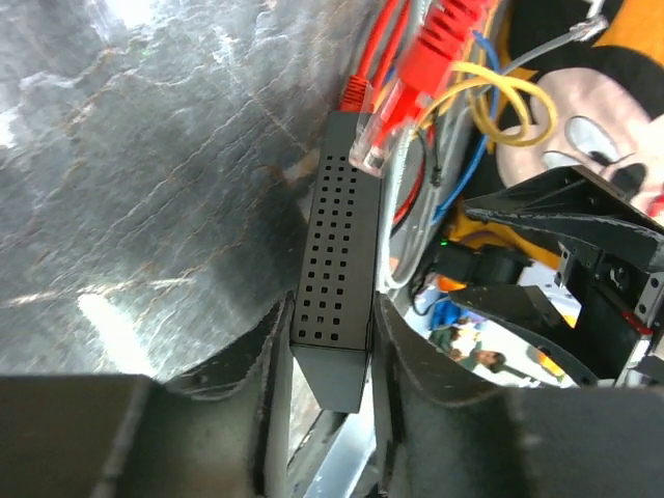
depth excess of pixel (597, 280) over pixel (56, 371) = 15.4cm.
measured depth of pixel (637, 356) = 24.8cm.
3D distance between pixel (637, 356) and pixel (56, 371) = 30.0cm.
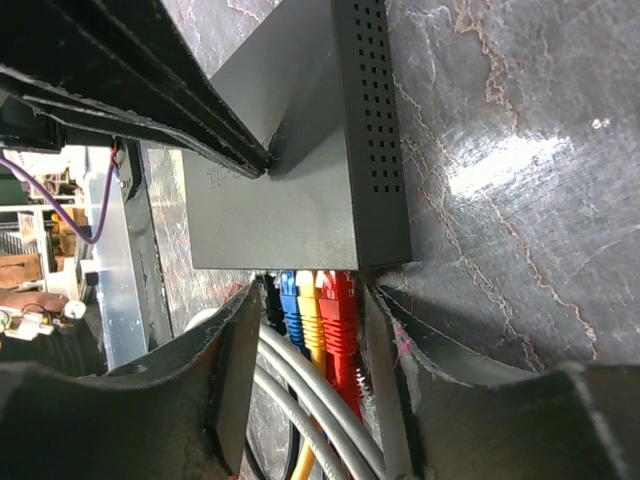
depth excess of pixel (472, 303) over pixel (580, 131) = 2.7cm.
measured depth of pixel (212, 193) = 21.0cm.
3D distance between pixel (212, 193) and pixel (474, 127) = 14.1cm.
